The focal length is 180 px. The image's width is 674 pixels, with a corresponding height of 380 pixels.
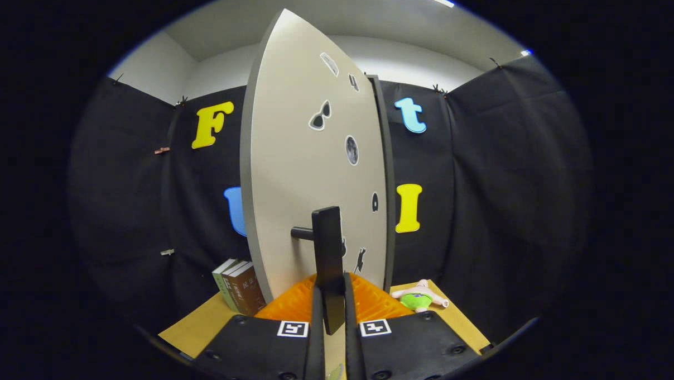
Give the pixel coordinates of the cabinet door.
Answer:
(301, 172)

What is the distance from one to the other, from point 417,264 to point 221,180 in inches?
48.41

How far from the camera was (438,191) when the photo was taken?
0.917 m

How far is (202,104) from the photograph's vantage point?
0.835 meters

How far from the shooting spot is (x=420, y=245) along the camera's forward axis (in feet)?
2.981

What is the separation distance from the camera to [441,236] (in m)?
0.914

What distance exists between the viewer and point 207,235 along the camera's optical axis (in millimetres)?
816

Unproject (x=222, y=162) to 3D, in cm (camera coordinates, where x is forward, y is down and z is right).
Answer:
(85.4, -17.9, -62.7)

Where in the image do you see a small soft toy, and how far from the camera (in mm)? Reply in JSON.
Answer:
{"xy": [419, 298], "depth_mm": 455}

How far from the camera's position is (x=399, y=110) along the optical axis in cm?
91.7

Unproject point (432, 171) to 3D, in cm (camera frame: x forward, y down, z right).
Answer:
(91.8, -12.3, 52.9)

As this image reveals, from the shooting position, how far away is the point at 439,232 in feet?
2.998

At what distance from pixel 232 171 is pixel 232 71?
35.77 inches

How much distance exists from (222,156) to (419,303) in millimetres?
1179

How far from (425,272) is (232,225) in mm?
1158

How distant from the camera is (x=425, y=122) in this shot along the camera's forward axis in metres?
0.925
